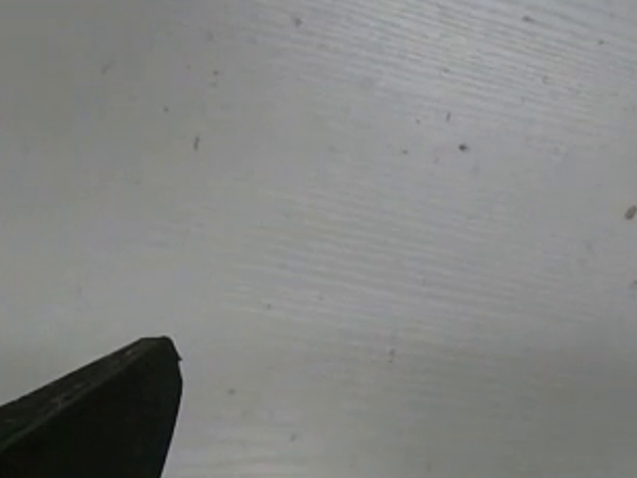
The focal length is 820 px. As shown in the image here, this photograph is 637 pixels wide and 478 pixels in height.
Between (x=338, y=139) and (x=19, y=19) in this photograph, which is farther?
(x=338, y=139)

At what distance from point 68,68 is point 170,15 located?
1.26 inches

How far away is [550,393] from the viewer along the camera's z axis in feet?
0.938

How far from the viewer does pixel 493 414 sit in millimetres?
281

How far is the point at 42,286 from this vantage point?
0.246 metres

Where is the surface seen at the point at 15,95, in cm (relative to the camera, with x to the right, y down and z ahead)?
(-8.1, -3.9, 24.0)

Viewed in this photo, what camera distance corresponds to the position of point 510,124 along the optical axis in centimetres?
27.2

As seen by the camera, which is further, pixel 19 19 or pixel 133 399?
pixel 19 19

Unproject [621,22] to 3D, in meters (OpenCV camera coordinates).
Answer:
(0.106, -0.077, 0.278)

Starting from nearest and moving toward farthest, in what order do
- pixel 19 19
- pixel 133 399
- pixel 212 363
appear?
pixel 133 399 < pixel 19 19 < pixel 212 363

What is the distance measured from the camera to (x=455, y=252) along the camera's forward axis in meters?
0.273

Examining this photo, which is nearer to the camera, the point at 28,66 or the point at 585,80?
the point at 28,66

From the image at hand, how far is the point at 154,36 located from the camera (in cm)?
24.5

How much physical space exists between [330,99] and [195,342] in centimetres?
8.5

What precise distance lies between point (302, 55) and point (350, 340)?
0.091m

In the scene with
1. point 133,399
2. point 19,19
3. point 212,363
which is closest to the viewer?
point 133,399

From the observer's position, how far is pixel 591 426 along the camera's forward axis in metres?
0.291

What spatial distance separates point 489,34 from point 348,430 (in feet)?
0.455

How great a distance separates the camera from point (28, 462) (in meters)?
0.105

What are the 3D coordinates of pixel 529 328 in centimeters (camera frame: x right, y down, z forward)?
(7.4, 3.1, 28.2)

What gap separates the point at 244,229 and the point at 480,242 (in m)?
0.079

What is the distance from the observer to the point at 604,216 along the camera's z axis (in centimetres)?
28.4

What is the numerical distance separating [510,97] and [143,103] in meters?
0.117
